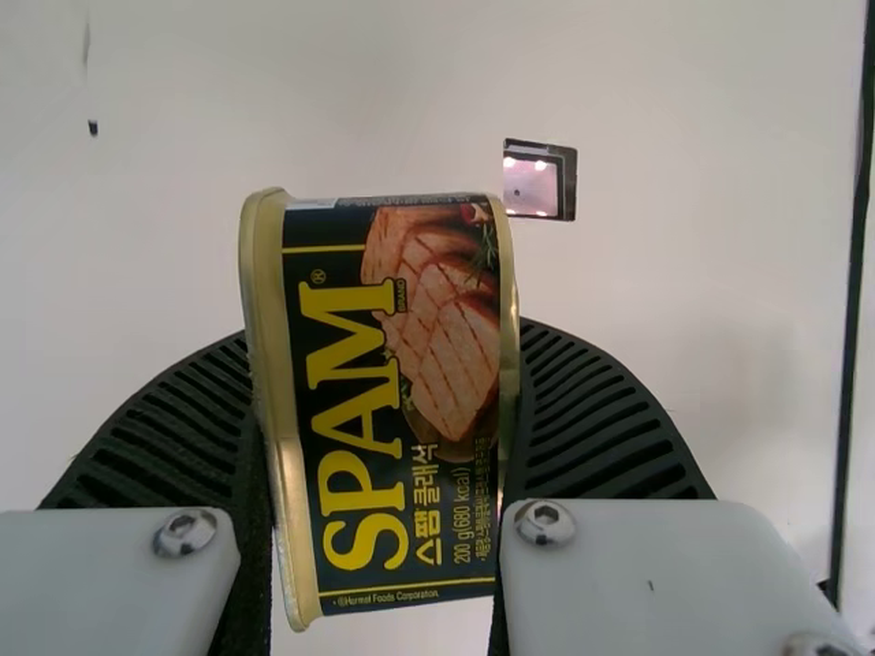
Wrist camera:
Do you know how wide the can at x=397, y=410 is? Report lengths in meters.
about 0.047 m
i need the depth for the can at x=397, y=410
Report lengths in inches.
about 3.8 in
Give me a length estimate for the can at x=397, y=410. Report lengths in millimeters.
about 80 mm
